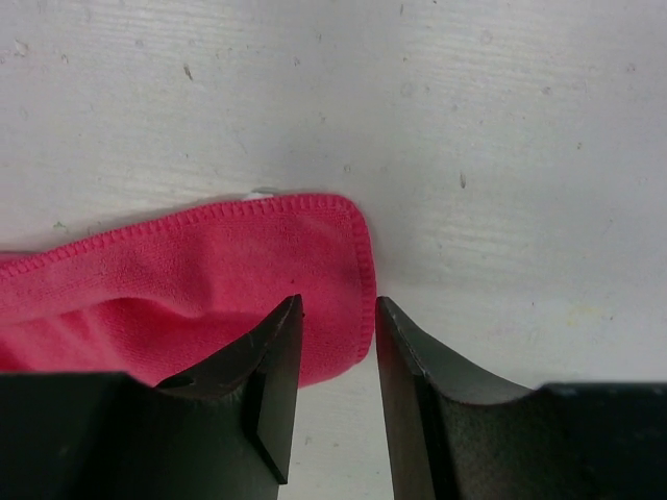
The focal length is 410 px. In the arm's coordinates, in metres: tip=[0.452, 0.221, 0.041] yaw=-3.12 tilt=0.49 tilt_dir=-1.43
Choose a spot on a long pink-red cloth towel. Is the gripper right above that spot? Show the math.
Long pink-red cloth towel: pixel (142, 299)
Going straight down, the gripper lands at: (342, 276)
Offset right in the picture ≈ -0.087 m
Offset up in the picture ≈ -0.011 m
Picture right, in the arm's axes = (cos(yaw), sin(yaw)) = (cos(-3.12), sin(-3.12)) = (-1.000, -0.022)
Picture up, in the arm's axes = (-sin(yaw), cos(yaw)) = (0.022, -1.000)
Move = offset right × picture right + offset up × picture up = -0.087 × (-1.000, -0.022) + (-0.011) × (0.022, -1.000) = (0.087, 0.013) m
New position = tip + move = (0.452, 0.221) + (0.087, 0.013) = (0.539, 0.234) m
Distance to move = √(0.087² + 0.013²) = 0.088 m
Lined up (within 0.02 m)? 0.088 ≥ 0.02, so no
